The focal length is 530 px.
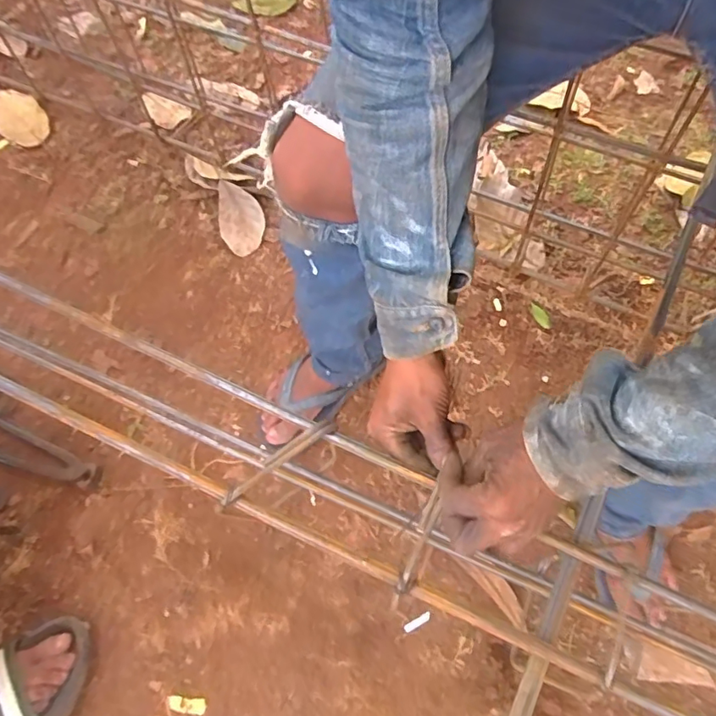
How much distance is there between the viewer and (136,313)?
0.909 meters

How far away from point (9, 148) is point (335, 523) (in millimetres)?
958

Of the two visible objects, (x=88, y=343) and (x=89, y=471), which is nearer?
(x=89, y=471)

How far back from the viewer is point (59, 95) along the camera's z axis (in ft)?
3.619

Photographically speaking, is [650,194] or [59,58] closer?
[650,194]

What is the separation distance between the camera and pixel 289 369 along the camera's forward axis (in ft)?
2.731

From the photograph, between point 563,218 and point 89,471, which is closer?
point 89,471

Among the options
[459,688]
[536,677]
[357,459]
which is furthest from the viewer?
[357,459]

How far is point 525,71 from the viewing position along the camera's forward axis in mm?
390

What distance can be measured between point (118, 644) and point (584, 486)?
0.648 m

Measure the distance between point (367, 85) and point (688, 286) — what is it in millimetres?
807

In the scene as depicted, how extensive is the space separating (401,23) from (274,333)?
627 mm

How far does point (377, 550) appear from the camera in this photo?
0.738 meters

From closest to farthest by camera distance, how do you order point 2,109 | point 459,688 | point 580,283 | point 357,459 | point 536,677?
point 536,677
point 459,688
point 357,459
point 580,283
point 2,109

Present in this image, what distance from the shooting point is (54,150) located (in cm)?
105.4

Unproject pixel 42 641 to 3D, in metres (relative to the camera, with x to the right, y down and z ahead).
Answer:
(-0.387, 0.350, 0.710)

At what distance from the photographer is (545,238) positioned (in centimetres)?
93.1

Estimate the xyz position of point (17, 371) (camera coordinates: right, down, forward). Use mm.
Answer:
(-538, 18, 895)

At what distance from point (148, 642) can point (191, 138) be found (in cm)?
85.0

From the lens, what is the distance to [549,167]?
3.249ft

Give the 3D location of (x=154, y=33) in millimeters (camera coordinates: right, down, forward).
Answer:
(-454, -735, 1207)

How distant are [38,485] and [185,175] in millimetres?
575

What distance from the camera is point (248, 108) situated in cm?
108.4
